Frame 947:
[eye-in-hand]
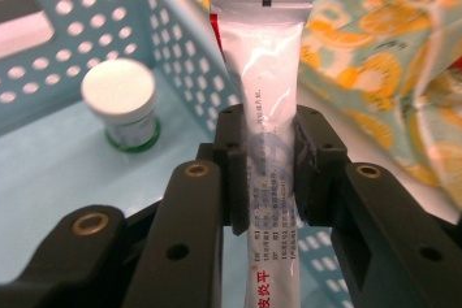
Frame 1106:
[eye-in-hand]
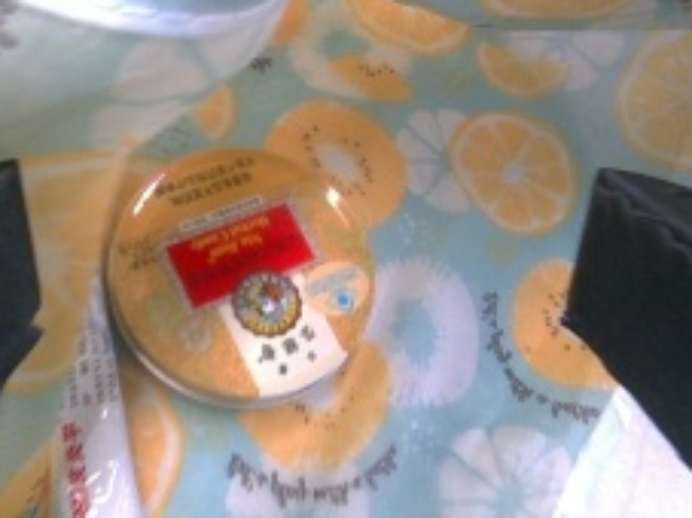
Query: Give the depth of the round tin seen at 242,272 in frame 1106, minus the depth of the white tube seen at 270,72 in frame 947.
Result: 80 mm.
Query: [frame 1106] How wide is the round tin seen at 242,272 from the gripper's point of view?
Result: Approx. 67 mm.
